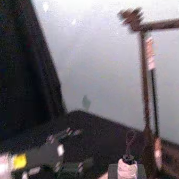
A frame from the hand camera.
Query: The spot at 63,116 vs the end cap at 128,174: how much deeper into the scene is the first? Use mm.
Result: 814 mm
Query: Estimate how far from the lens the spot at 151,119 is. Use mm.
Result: 631 mm
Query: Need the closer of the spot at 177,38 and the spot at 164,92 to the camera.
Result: The spot at 177,38
